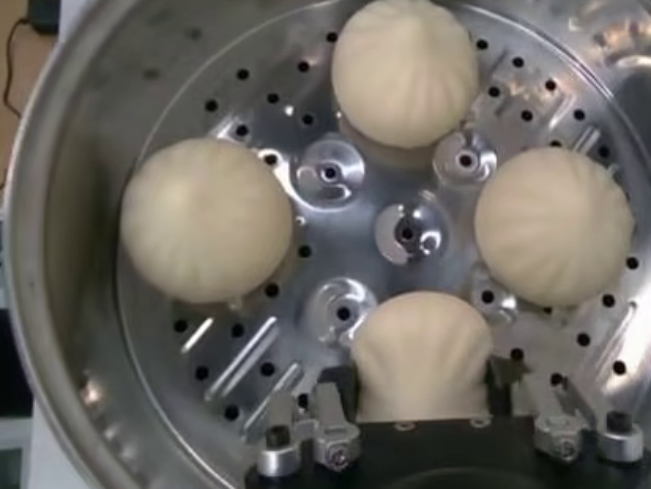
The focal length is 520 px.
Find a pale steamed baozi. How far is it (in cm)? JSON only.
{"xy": [555, 221], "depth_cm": 22.5}
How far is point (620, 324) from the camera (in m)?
0.262
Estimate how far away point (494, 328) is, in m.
0.258
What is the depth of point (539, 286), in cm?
23.6
